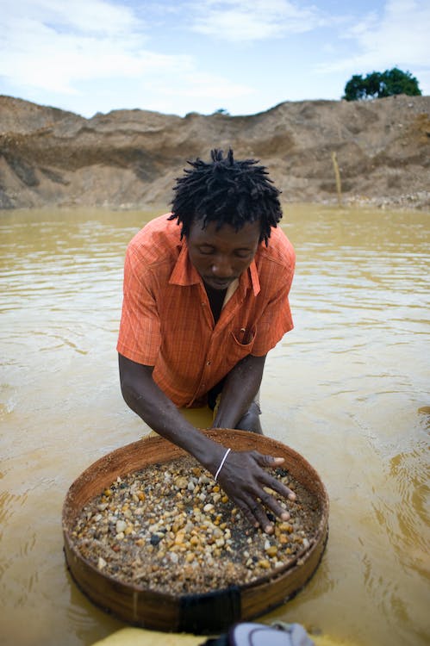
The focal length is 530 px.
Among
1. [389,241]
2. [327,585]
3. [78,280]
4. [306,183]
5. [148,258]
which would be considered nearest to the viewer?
[327,585]

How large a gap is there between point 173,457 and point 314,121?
24092 millimetres

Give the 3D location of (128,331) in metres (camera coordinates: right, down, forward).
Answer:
(-0.32, 0.03, 1.96)

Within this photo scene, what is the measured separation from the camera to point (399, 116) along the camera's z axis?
73.3 feet

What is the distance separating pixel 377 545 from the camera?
1.88 metres

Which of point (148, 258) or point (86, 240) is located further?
point (86, 240)

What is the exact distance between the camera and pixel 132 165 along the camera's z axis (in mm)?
25156

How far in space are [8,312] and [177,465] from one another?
132 inches

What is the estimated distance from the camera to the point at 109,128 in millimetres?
24422

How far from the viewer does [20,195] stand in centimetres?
2288

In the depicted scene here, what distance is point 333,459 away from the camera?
247cm

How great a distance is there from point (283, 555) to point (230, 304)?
973mm

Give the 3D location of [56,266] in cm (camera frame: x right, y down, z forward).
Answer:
(-224, -80, 748)

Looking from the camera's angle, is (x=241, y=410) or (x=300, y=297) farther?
(x=300, y=297)

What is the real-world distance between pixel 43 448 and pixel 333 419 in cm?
151

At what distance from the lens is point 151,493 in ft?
6.63

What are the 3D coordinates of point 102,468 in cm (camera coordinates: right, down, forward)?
(-42, 54, 198)

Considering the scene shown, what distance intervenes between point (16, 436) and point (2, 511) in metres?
0.64

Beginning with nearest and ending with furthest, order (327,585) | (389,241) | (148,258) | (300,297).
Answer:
(327,585) < (148,258) < (300,297) < (389,241)

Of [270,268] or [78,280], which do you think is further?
[78,280]

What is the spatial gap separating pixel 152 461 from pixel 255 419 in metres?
0.56

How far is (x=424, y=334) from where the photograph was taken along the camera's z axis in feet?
13.3

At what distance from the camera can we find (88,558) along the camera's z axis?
164 centimetres
